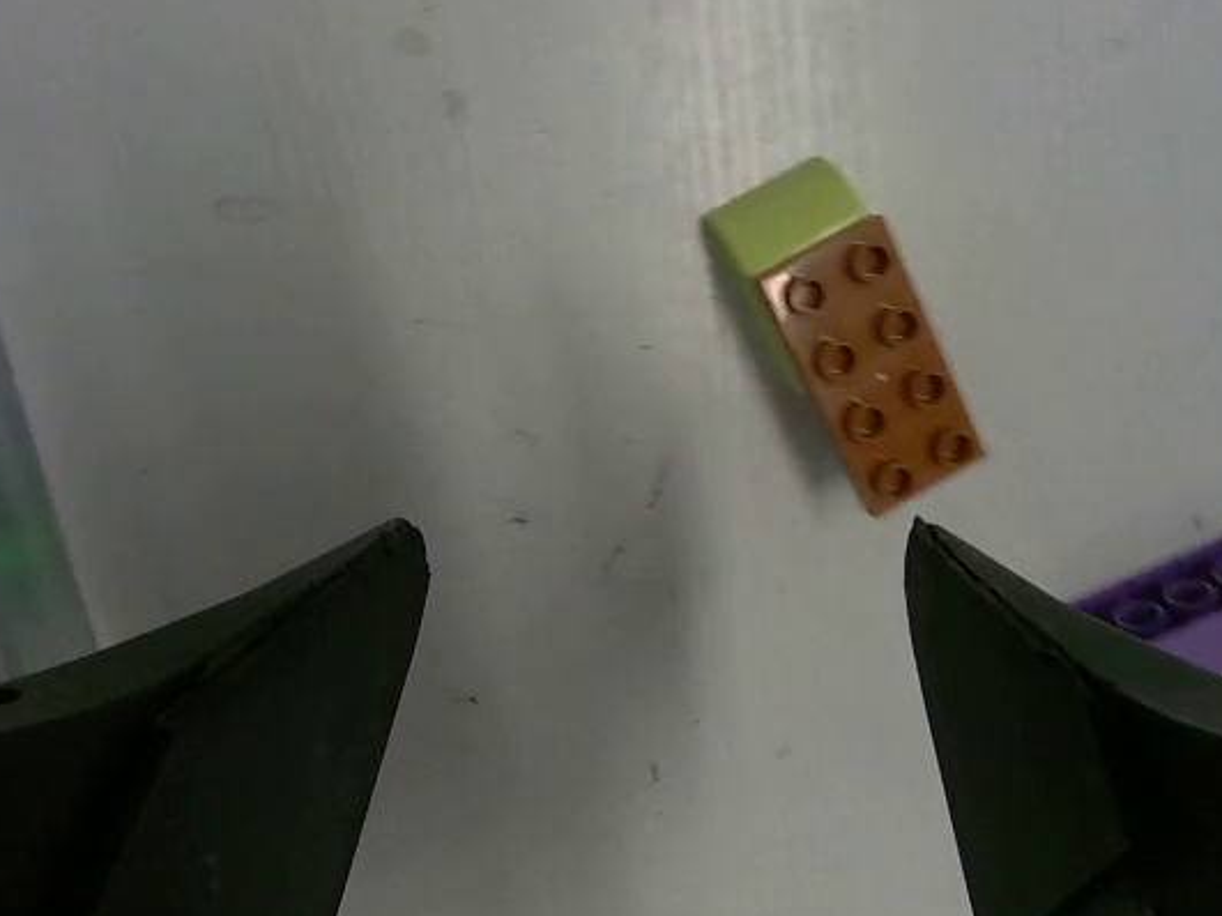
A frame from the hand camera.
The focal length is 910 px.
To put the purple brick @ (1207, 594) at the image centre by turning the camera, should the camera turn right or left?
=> right
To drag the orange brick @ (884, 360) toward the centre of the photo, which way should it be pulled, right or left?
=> left
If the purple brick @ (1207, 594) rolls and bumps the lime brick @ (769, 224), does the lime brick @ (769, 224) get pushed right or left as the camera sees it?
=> left
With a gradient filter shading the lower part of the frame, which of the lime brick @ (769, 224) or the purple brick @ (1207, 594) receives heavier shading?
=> the purple brick
